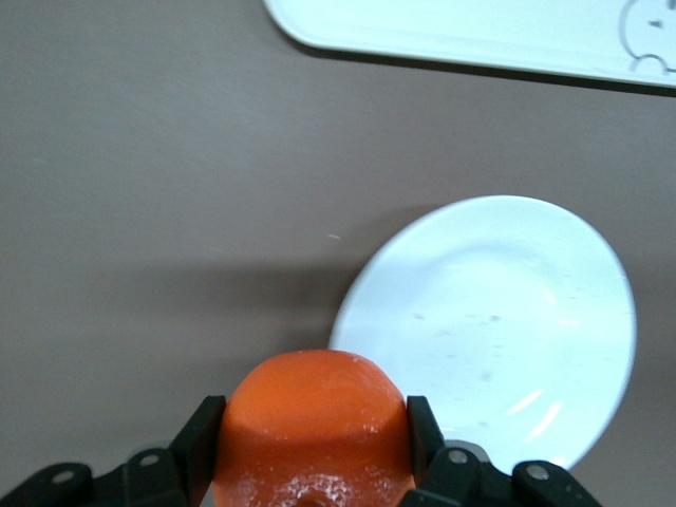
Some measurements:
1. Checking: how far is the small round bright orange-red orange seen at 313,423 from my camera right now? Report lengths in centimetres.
About 12.6 centimetres
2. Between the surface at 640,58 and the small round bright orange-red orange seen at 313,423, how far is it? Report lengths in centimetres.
About 33.2 centimetres
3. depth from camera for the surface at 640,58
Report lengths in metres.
About 0.286 metres
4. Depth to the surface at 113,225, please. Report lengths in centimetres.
About 23.8 centimetres
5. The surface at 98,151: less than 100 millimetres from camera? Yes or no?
No
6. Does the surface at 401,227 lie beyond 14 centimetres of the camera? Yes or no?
Yes
